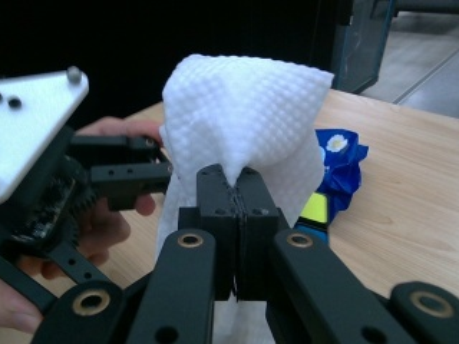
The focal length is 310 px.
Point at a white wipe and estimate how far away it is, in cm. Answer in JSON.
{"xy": [244, 102], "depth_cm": 10.0}
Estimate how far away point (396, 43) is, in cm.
244.6
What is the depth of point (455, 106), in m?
1.622
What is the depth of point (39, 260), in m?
0.155
